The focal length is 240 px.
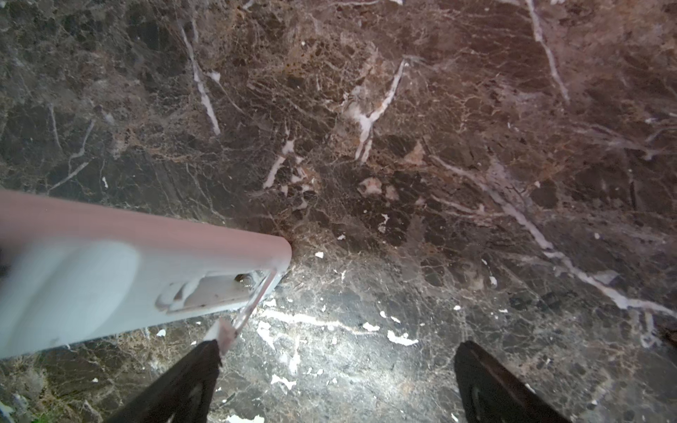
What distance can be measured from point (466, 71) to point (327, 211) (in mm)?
130

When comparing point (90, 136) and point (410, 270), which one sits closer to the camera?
point (410, 270)

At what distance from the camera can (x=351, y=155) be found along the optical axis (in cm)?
17.0

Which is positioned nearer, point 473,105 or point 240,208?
point 473,105

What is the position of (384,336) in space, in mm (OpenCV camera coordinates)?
(35, 78, 169)

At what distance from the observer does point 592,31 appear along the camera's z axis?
0.487 feet

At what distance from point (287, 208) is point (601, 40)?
226mm

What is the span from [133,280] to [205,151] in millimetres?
128

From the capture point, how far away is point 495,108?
0.157 m

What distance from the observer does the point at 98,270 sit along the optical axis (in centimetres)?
7.2

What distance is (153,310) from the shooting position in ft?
0.324

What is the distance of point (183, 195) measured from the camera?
0.189 meters

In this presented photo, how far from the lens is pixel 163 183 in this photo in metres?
0.191

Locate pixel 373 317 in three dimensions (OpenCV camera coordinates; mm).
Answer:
(27, 66, 170)

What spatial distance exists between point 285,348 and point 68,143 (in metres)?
0.245

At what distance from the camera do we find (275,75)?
177mm

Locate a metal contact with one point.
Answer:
[243,279]
